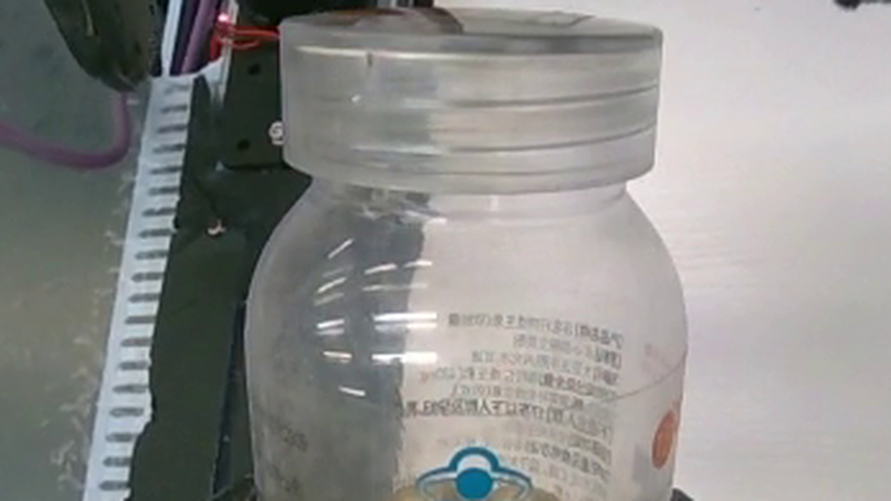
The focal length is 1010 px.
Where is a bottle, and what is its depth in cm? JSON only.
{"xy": [468, 335], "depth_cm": 9.5}
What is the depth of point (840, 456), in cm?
36.4
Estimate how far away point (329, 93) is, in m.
0.093
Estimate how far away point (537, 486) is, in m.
0.100
